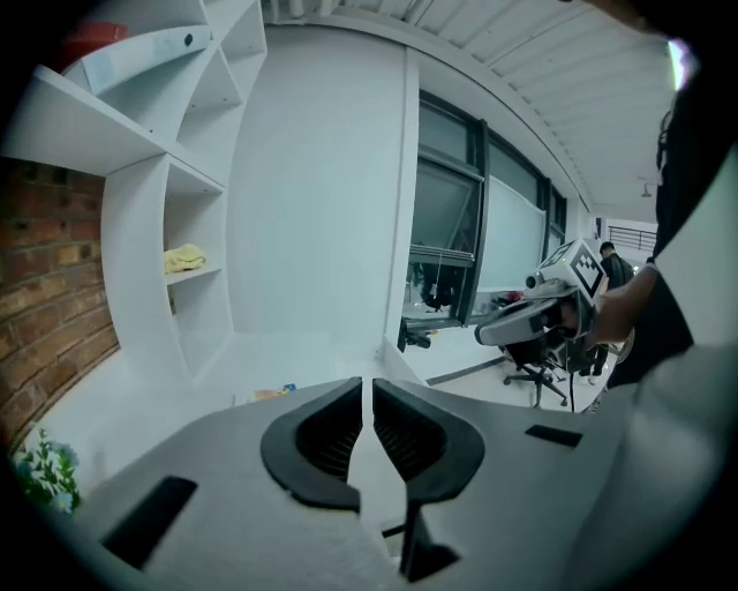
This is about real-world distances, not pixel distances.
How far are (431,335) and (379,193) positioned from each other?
1.21 m

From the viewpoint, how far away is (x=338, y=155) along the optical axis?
757mm

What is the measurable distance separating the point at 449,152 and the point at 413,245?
1.04 metres

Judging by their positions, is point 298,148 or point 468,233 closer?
point 298,148

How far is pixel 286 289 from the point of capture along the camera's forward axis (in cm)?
85.4

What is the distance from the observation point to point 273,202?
0.73 metres

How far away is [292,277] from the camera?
0.85 metres

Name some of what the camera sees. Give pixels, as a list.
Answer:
- packet [273,394]

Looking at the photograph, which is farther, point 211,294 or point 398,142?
point 398,142

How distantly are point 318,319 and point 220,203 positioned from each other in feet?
2.31

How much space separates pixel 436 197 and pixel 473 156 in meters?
0.79

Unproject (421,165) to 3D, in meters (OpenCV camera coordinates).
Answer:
(0.434, -1.033, 1.206)

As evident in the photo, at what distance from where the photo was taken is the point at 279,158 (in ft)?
2.23

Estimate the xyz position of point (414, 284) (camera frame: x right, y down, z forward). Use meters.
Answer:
(0.407, -0.070, 1.496)

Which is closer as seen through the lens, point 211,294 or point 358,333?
point 211,294

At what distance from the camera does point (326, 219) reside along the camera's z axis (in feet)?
2.72

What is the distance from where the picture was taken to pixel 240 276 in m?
0.77

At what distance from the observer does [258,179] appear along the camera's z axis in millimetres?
680
